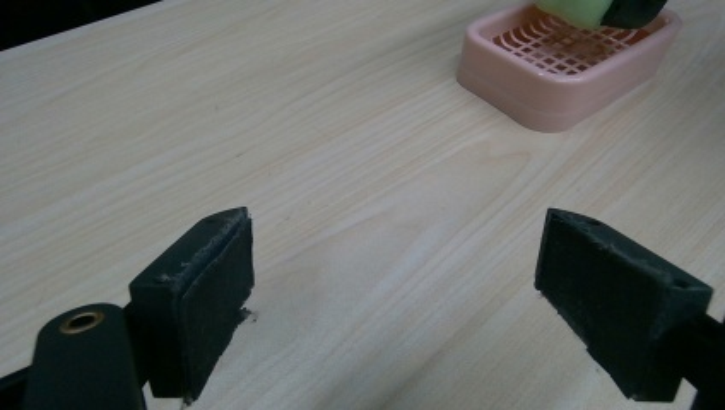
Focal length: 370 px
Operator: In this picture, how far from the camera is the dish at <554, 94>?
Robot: 20.3 cm.
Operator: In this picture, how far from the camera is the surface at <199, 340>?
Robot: 7.0 cm.
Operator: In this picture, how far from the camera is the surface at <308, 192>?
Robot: 20.0 cm.
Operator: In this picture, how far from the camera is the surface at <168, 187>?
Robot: 20.8 cm.
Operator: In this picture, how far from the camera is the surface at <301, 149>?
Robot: 22.0 cm.
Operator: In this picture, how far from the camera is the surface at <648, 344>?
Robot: 6.7 cm.
